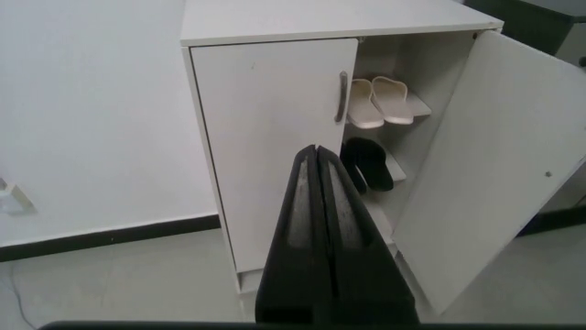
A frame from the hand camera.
Can you tell how far the point at (523, 159) is from the camera? 43.2 centimetres.
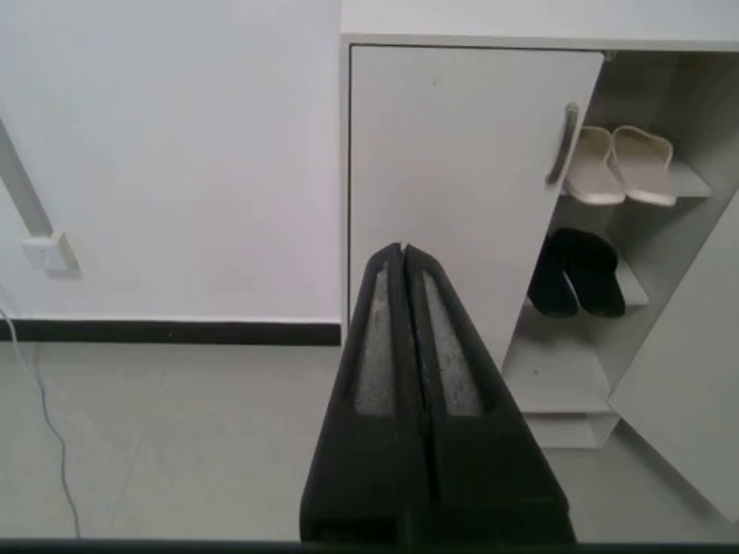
Can you tell how far the point at (324, 146) is from the camera? 72.4 centimetres.
